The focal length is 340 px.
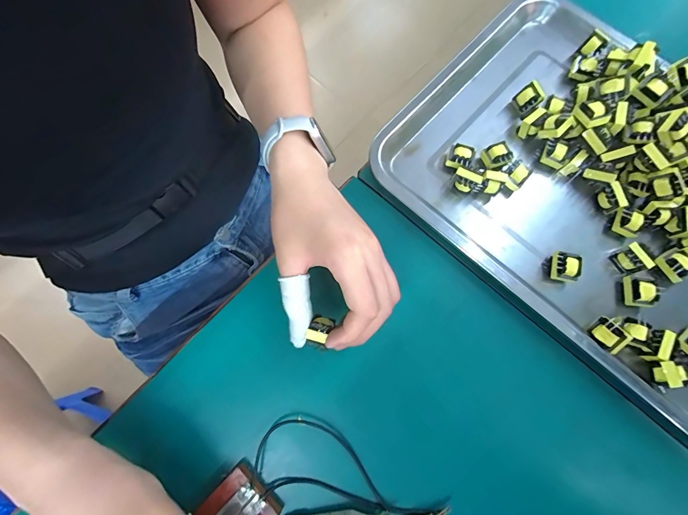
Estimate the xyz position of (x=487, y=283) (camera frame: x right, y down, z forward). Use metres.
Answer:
(0.130, 0.024, 0.302)

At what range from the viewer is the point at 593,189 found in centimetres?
32.0

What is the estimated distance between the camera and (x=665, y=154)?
0.934 ft

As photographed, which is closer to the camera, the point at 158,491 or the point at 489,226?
the point at 158,491

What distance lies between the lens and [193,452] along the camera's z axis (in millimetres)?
282

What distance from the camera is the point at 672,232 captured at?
0.297 metres

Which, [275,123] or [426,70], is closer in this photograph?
[275,123]

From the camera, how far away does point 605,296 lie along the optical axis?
0.301m

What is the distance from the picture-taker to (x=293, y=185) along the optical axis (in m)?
0.256

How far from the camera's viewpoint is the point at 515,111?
0.344 meters

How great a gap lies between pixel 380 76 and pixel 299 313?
2.016 m

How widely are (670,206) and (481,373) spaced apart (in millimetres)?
219

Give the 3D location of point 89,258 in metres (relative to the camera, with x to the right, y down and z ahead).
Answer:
(-0.263, 0.001, 0.346)

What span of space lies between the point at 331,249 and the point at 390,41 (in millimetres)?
2070

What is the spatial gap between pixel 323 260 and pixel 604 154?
0.936 feet

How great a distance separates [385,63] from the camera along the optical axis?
1908 mm

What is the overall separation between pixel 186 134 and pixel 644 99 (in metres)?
0.419

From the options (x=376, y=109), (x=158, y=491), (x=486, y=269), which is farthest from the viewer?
(x=376, y=109)

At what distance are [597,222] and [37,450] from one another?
0.478 m

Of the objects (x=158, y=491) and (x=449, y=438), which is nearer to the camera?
(x=158, y=491)

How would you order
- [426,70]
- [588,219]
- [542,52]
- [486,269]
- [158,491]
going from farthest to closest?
[426,70] > [542,52] > [588,219] > [486,269] > [158,491]

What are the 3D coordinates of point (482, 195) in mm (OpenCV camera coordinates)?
(133, -60, 324)

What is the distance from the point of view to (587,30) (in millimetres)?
346
